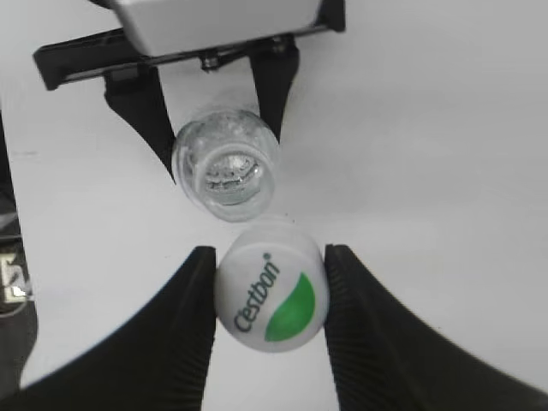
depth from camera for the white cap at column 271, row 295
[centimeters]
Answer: approx. 10.6 centimeters
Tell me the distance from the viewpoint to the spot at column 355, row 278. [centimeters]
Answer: approx. 9.6 centimeters
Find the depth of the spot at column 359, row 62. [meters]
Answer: approx. 0.326 meters
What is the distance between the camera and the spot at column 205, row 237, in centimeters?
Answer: approx. 33.3 centimeters
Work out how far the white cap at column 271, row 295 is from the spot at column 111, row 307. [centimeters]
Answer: approx. 26.7 centimeters
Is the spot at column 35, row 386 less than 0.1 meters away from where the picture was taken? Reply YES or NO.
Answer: YES
